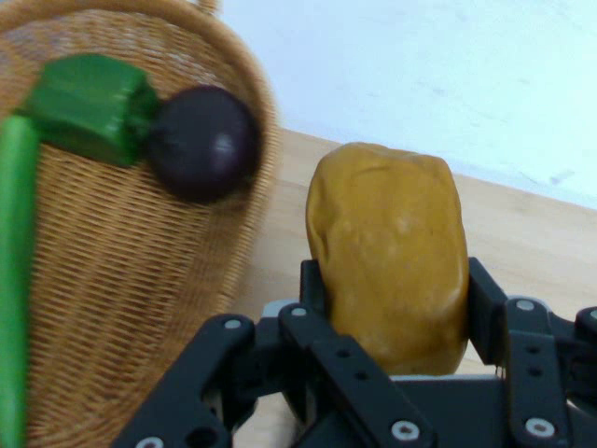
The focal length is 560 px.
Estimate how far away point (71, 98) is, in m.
0.389
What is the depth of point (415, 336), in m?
0.163
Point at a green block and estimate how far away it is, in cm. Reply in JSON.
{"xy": [89, 107], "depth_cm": 38.6}
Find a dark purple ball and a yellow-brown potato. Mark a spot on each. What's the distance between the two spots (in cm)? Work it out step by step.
Dark purple ball: pixel (204, 142), depth ≈ 37.0 cm
Yellow-brown potato: pixel (386, 266), depth ≈ 16.8 cm
Offset in the image plane ≈ 11.0 cm
Depth offset = 37.0 − 16.8 = 20.2 cm
Distance = √(offset in the image plane² + depth offset²) = √(11.0² + 20.2²) = 23.0 cm
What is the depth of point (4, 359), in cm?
35.8
